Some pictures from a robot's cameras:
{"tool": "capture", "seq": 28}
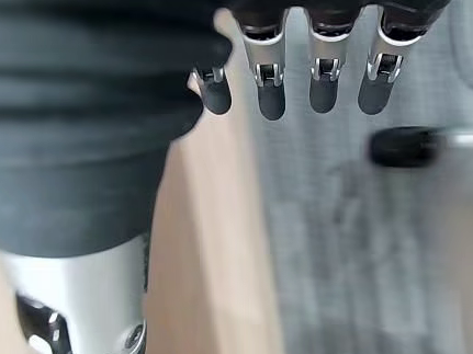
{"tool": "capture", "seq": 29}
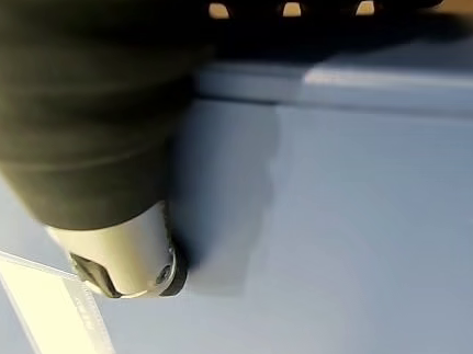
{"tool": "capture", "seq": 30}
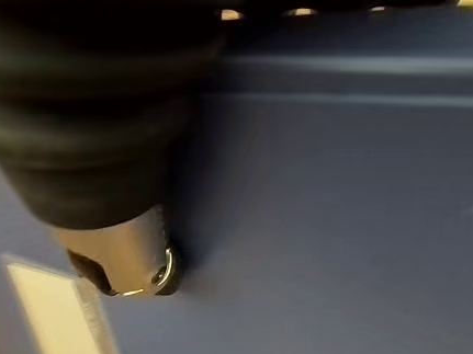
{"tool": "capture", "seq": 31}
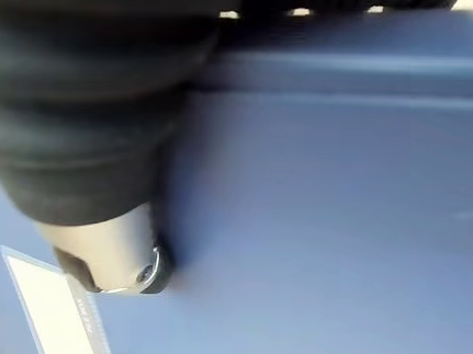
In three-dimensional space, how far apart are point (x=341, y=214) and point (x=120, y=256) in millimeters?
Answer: ~58 mm
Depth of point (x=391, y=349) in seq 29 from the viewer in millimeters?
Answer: ~97 mm
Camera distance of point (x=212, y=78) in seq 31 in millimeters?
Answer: ~82 mm
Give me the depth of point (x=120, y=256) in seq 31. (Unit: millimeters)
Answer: ~93 mm
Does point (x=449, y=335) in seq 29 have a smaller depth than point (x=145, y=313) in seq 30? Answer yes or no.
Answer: yes
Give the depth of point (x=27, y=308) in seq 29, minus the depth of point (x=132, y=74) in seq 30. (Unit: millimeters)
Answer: 90 mm
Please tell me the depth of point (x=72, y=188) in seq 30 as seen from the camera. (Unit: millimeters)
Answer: ~76 mm
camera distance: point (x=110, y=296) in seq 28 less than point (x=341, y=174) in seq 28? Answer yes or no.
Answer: yes
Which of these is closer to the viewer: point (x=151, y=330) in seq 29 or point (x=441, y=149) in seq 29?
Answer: point (x=441, y=149) in seq 29
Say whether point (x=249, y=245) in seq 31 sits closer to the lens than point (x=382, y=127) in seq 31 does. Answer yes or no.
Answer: no
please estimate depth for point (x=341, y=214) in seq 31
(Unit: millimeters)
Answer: ~83 mm
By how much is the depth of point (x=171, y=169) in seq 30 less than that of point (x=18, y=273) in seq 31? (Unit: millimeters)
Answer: 64 mm
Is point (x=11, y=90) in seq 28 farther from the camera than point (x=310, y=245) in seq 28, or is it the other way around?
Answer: point (x=310, y=245) in seq 28
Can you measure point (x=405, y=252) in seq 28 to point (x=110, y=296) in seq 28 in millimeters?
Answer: ~596 mm
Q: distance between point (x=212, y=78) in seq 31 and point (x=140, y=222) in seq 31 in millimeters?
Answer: ~41 mm
